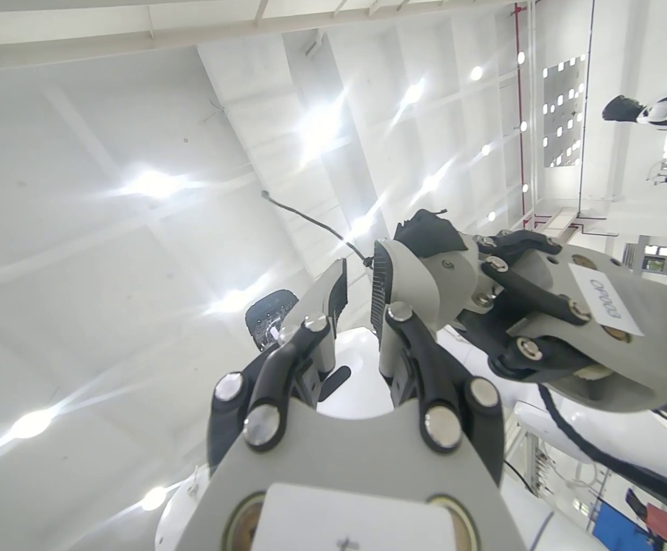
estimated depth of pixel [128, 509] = 273.3 cm
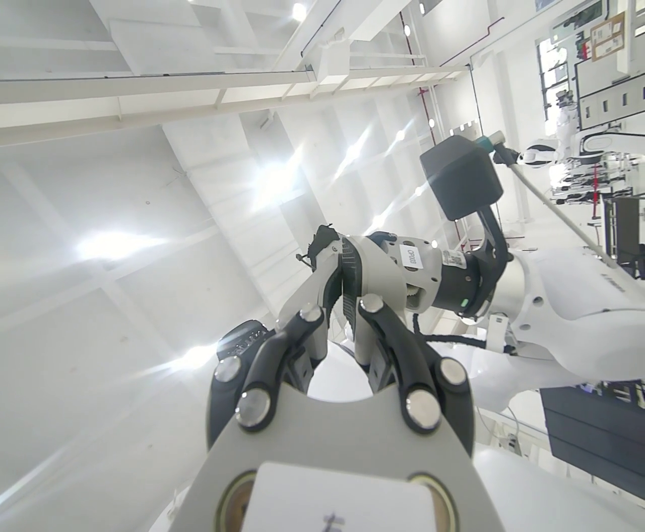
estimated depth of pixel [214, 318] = 276.9 cm
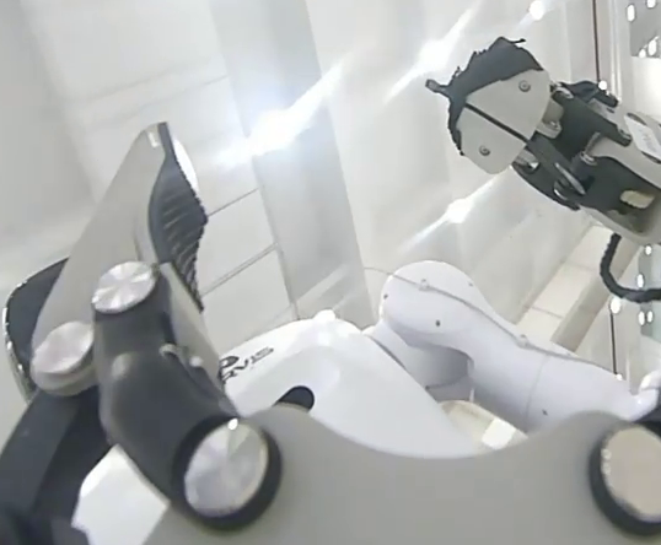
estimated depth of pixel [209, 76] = 324.5 cm
